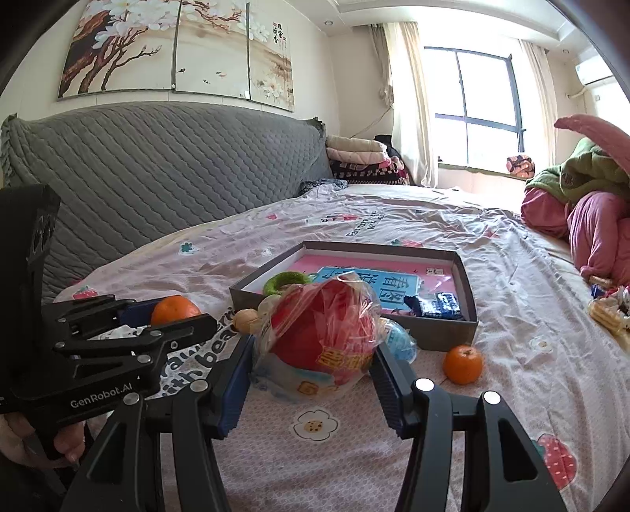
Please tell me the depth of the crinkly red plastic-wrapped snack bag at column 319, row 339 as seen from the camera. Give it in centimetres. 9.3 cm
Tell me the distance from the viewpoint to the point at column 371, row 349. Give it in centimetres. 9.9 cm
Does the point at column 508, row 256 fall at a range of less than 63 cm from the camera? Yes
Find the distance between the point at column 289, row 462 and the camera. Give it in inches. 5.1 in
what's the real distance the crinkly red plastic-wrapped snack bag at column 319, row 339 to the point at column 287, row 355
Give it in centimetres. 1.4 cm
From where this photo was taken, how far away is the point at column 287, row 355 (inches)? 3.6 in
